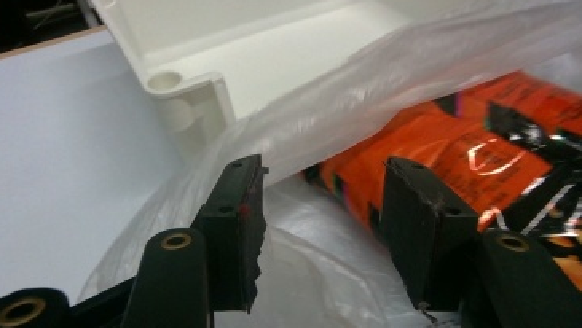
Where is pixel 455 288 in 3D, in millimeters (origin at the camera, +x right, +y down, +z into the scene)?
(37, 28, 76)

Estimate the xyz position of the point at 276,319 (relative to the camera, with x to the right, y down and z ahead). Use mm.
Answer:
(-7, 76, 166)

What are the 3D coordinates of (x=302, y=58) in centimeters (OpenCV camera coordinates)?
(1.0, -9.9, 32.5)

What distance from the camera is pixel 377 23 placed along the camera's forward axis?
36.9 cm

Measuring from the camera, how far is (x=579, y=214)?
132mm

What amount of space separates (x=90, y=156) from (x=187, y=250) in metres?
0.215

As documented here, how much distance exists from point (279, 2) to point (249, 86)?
126 millimetres

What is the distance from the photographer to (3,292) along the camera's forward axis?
0.178 metres

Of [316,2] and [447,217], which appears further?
[316,2]

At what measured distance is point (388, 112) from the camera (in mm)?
184

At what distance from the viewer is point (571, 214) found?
0.133 m

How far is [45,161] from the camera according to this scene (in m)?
0.241

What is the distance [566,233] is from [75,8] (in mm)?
1970

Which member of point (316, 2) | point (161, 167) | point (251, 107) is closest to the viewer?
point (161, 167)

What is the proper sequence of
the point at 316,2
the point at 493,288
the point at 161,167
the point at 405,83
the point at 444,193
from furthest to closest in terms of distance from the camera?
1. the point at 316,2
2. the point at 161,167
3. the point at 405,83
4. the point at 444,193
5. the point at 493,288

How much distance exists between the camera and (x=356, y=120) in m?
0.178

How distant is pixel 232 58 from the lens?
32.7 centimetres

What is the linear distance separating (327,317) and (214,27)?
28.9 cm

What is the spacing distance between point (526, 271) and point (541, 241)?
8.9cm

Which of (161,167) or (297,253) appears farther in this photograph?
(161,167)

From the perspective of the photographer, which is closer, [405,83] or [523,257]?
[523,257]

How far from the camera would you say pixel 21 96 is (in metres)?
0.291

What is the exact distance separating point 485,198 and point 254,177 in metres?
0.110
